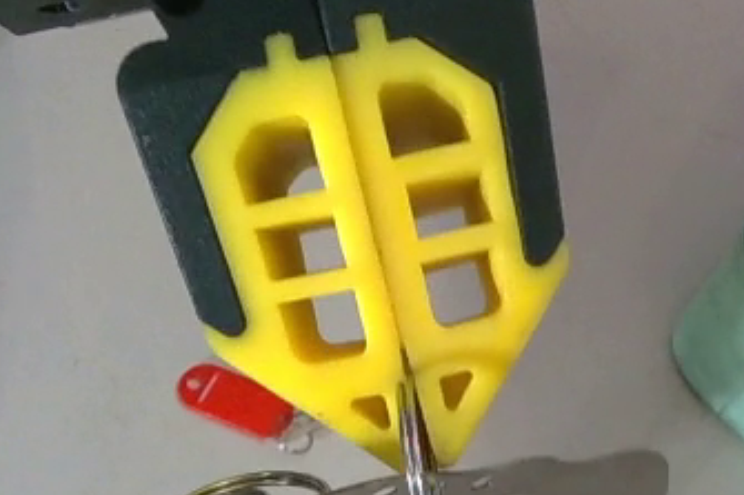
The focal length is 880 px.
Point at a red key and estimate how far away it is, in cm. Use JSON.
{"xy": [212, 389], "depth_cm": 35.2}
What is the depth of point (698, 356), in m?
0.407
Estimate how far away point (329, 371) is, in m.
0.121
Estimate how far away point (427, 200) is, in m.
0.119
